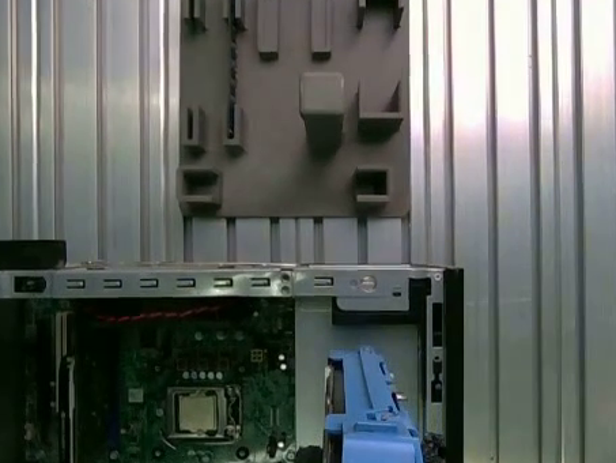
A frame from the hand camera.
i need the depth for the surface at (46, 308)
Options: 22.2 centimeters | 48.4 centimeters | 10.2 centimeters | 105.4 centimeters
48.4 centimeters
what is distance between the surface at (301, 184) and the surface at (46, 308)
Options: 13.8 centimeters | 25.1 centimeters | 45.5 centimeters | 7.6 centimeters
25.1 centimeters
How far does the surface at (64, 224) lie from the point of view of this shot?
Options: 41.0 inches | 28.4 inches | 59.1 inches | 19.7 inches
19.7 inches
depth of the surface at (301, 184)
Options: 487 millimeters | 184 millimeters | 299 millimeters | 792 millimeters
487 millimeters
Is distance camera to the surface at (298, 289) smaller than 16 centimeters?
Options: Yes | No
No
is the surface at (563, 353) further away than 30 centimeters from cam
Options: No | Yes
Yes
